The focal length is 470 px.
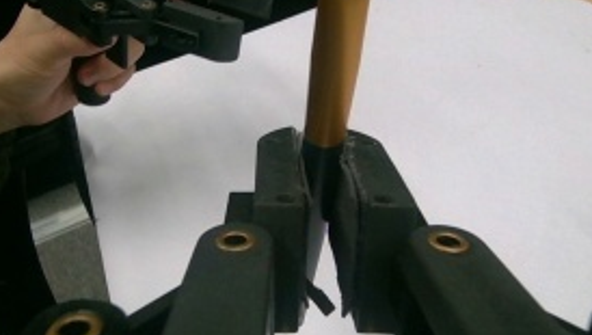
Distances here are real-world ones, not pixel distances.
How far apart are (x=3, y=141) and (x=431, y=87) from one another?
0.34 meters

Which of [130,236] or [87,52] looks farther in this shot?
[130,236]

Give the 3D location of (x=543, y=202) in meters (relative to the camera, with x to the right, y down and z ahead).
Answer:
(0.152, 0.021, 0.294)

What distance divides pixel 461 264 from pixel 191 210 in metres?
0.29

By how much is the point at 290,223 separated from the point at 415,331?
2.6cm

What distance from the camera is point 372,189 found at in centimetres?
8.4

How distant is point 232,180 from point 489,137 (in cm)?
19.0

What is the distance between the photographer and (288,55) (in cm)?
47.9

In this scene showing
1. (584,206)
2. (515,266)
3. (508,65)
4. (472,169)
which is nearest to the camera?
(515,266)

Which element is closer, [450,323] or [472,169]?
[450,323]

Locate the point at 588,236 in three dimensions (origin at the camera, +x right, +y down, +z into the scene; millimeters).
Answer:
(165, 39, 271)

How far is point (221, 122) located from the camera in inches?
16.14

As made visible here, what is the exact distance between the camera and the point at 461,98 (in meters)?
0.38

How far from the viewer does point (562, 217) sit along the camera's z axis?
0.28m

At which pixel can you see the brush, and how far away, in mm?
(338, 61), 84 mm

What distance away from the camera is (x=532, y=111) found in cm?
35.8

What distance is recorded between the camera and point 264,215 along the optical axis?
0.08 meters

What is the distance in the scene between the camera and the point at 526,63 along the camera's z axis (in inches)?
15.92
